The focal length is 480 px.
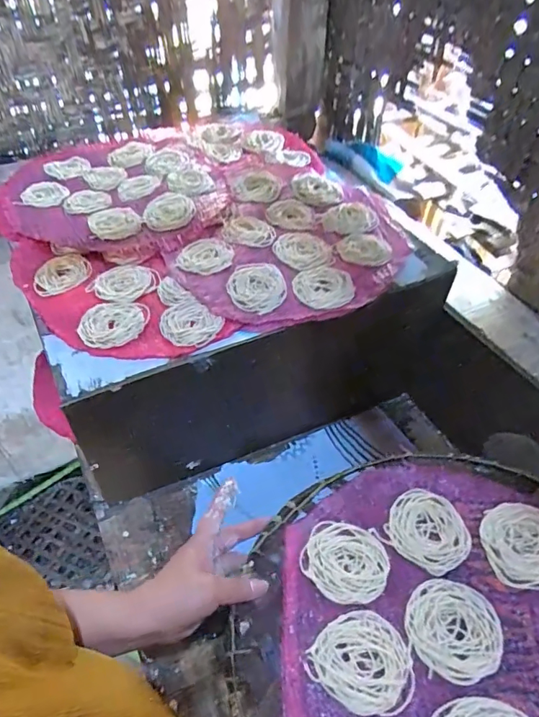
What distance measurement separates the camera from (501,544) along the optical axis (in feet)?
1.404

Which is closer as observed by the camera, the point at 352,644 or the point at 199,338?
the point at 352,644

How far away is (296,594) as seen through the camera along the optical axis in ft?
1.254

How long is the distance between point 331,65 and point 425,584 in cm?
109.7

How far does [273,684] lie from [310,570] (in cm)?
9.8

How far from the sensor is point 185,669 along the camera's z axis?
501mm

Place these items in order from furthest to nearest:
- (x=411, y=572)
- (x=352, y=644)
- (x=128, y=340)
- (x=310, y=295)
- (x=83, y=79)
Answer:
(x=83, y=79) → (x=310, y=295) → (x=128, y=340) → (x=411, y=572) → (x=352, y=644)

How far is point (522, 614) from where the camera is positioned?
0.388m

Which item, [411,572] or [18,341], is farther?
[18,341]

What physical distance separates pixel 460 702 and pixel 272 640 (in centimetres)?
14.4

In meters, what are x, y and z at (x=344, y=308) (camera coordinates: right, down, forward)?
(0.085, -0.053, 0.608)

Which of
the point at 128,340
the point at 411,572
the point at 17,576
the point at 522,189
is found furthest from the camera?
the point at 522,189

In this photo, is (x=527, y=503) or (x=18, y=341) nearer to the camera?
(x=527, y=503)

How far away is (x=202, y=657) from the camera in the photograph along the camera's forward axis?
20.20 inches

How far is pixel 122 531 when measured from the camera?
625mm

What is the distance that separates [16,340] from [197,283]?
76.9cm

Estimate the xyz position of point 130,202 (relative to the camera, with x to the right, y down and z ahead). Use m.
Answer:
(-0.213, -0.226, 0.747)

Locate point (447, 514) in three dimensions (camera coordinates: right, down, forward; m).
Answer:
(0.162, 0.148, 0.443)

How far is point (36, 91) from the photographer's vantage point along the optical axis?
1.044 metres

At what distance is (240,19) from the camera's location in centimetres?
114.2

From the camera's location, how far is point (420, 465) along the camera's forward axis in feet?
1.595

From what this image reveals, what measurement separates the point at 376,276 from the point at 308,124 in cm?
74.1

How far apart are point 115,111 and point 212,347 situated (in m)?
0.836
